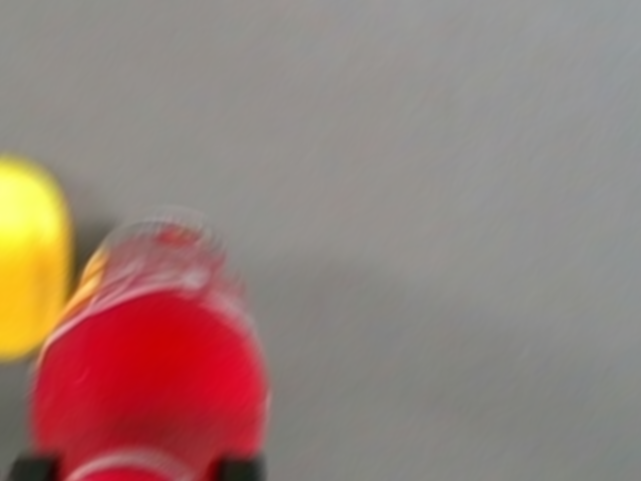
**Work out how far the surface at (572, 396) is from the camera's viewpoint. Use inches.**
16.3

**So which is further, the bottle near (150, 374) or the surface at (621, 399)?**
surface at (621, 399)

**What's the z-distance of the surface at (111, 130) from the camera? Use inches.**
14.1

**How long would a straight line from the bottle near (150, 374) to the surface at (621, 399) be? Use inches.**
12.4

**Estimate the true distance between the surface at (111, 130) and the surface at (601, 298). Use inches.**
8.7

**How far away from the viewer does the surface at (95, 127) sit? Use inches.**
14.0

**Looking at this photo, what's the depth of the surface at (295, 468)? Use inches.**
15.9

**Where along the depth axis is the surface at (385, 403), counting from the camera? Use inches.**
15.9

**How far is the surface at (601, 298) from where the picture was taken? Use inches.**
16.0

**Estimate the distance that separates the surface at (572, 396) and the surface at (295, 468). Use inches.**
5.0

